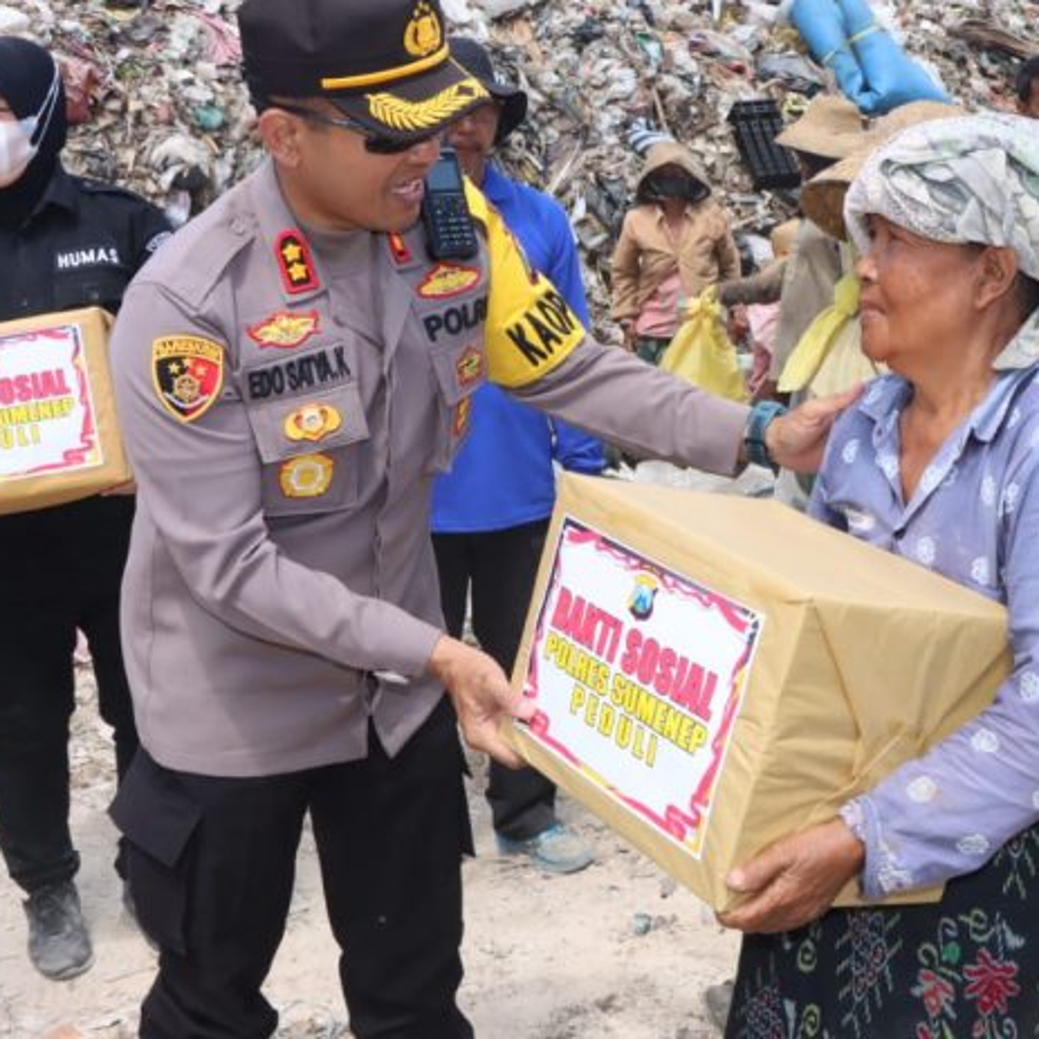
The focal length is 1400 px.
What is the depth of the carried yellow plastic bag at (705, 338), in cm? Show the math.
Edges: (663, 352), (749, 395)
Physical size ~ 31.3 cm
Size in the image = sqrt((749 - 663)**2 + (395 - 352)**2) = 96 px
Distance from the camera = focal length * physical size / size in the image = 1400 * 31.3 / 96 = 456.5 cm
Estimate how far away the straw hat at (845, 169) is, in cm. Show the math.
Edges: (931, 100), (815, 225)
Physical size ~ 34.4 cm
Size in the image = sqrt((931 - 815)**2 + (225 - 100)**2) = 171 px
Distance from the camera = focal length * physical size / size in the image = 1400 * 34.4 / 171 = 281.6 cm
